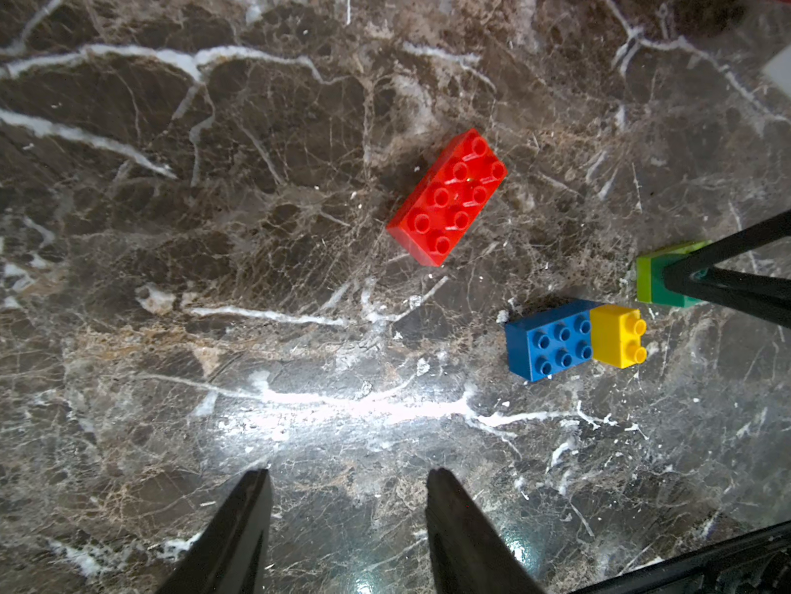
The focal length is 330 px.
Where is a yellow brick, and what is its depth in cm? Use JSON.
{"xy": [616, 334], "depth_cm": 19.8}
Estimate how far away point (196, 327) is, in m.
0.166
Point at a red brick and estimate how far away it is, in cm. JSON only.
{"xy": [446, 198], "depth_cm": 17.1}
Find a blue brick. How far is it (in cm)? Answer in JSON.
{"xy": [544, 344], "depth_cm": 20.2}
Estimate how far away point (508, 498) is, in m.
0.240
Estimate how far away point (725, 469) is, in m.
0.310
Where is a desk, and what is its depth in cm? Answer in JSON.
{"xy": [132, 308], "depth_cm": 15.8}
